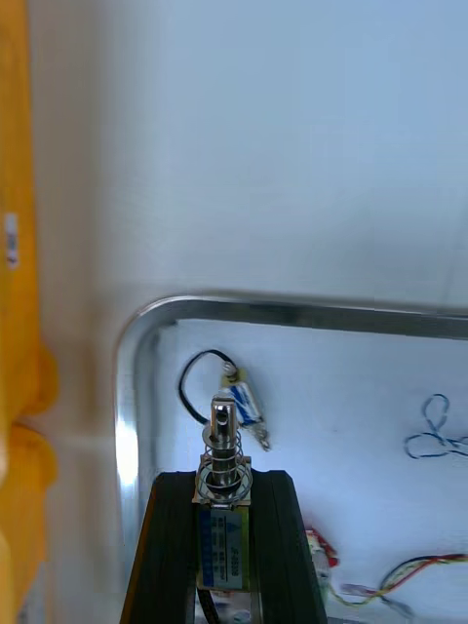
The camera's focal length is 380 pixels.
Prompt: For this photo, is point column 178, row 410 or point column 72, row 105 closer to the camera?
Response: point column 72, row 105

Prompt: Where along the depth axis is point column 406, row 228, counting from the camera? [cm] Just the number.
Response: 19

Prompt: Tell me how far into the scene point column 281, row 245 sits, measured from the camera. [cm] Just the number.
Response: 20

